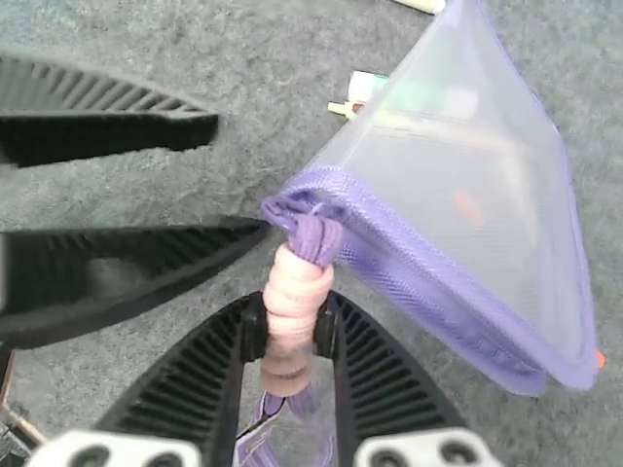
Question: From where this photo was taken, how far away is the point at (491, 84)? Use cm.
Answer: approximately 28.1 cm

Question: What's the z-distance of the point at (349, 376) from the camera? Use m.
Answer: approximately 0.095 m

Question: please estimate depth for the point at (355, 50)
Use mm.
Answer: approximately 288 mm

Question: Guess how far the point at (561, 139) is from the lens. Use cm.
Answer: approximately 29.4 cm

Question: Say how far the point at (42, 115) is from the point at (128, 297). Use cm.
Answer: approximately 5.1 cm

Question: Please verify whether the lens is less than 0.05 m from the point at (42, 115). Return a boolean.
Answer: false

